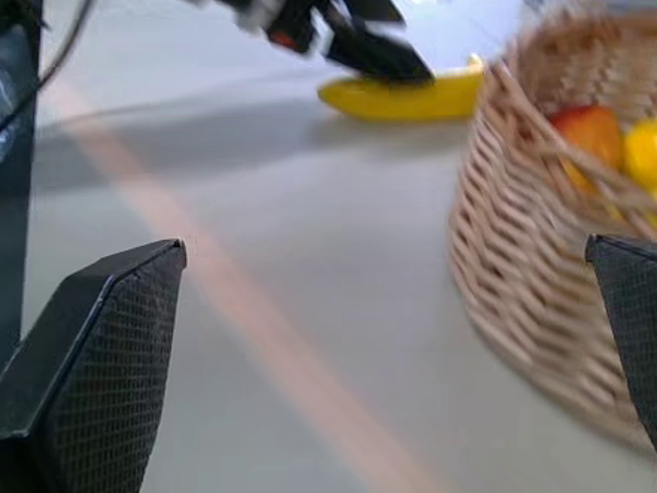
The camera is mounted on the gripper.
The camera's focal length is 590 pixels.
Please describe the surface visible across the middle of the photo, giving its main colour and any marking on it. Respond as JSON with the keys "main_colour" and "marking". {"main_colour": "light grey", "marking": "a pale orange-pink stripe running diagonally"}
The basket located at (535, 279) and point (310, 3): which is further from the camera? point (310, 3)
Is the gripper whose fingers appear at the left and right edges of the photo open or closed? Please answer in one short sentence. The gripper is open, with its two fingers spread wide apart.
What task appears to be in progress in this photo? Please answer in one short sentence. A robot appears to be handling a yellow, banana-like item beside a wicker basket of fruit, possibly to move it into or out of the basket.
